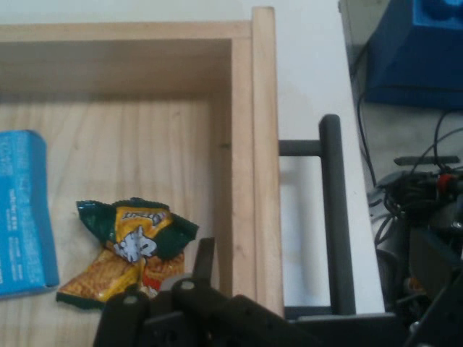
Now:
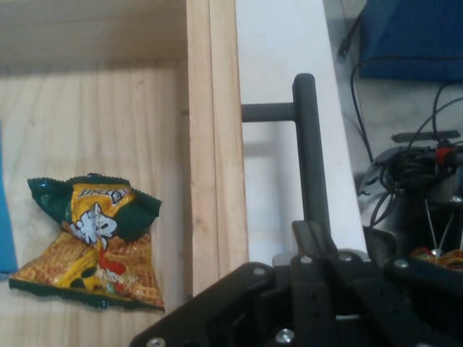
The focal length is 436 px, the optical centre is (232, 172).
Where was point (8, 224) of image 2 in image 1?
[52, 240]
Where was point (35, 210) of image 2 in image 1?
[76, 228]
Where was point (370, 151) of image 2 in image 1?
[373, 172]
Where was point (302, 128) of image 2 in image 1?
[327, 164]
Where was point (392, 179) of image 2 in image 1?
[394, 202]
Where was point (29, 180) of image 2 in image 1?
[77, 202]
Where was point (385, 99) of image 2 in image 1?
[389, 124]
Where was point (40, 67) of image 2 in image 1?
[84, 95]
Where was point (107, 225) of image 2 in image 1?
[147, 245]
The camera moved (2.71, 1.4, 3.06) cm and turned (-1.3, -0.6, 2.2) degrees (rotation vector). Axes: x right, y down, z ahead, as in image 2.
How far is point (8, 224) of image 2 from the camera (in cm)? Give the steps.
In image 1: (52, 240)
Lens distortion: small
Corrected for the turn = (52, 240) rotated by (1.3, 0.6, -2.2) degrees = (60, 236)
Shift in x = 60 − 8 = 52 px
Pixels from centre = 60 − 232 = -172 px
Depth = (focal length × move right − pixels from centre × move ahead) ÷ shift = (436 × 2.71 − (-172) × 3.06) ÷ 52 = (1181.56 − (-526.32)) ÷ 52 = 1707.88 ÷ 52 = 32.8 cm
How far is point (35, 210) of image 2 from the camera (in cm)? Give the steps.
In image 1: (76, 228)
Lens distortion: small
Corrected for the turn = (76, 228) rotated by (1.3, 0.6, -2.2) degrees = (84, 224)
Shift in x = 84 − 35 = 49 px
Pixels from centre = 84 − 232 = -148 px
Depth = (focal length × move right − pixels from centre × move ahead) ÷ shift = (436 × 2.71 − (-148) × 3.06) ÷ 49 = (1181.56 − (-452.88)) ÷ 49 = 1634.44 ÷ 49 = 33.4 cm
